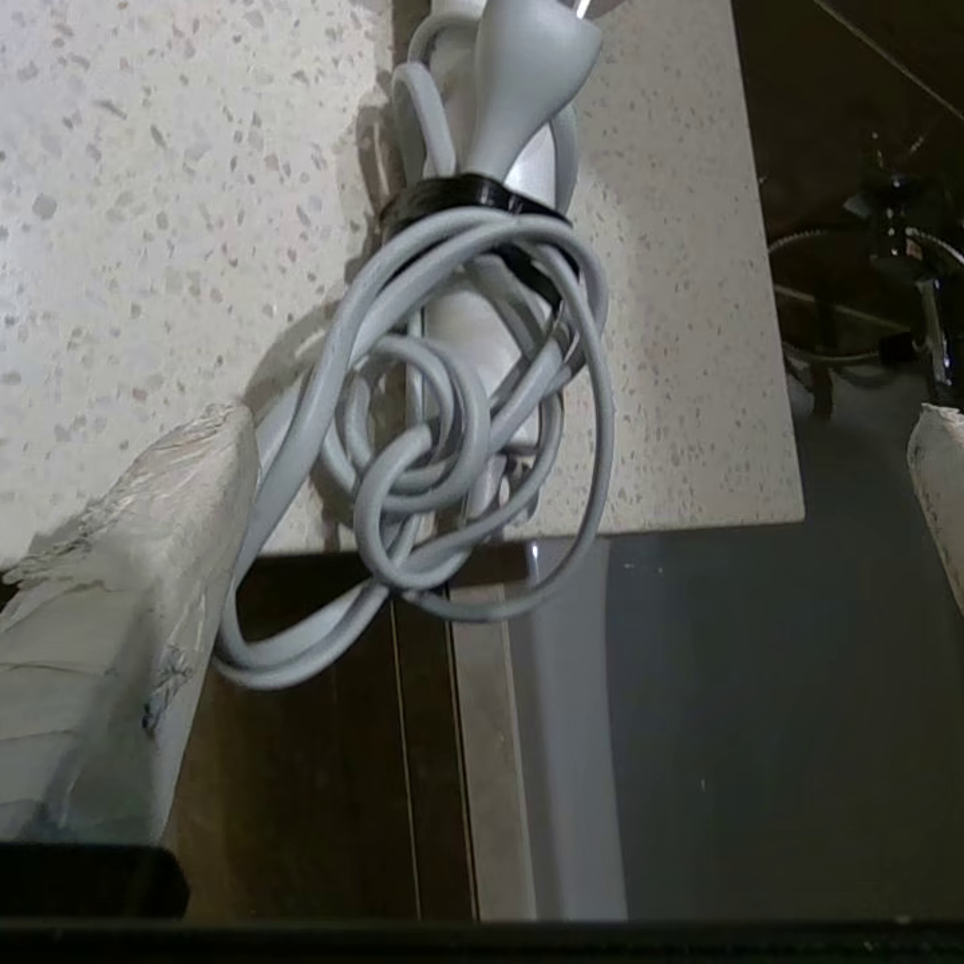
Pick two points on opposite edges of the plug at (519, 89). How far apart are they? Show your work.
Actual size ≈ 2.4 cm
Opposite edges: (476, 86), (576, 94)
Size in pixels = √((576 − 476)² + (94 − 86)²) = 100 px
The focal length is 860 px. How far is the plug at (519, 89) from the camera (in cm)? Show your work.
Distance from the camera = focal length × actual size / size in pixels = 860 × 2.4 / 100 = 20.6 cm
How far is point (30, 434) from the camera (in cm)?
16.9
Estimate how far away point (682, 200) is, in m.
0.328
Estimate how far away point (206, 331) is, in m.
0.197
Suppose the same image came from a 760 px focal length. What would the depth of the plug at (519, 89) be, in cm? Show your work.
Distance from the camera = focal length × actual size / size in pixels = 760 × 2.4 / 100 = 18.2 cm
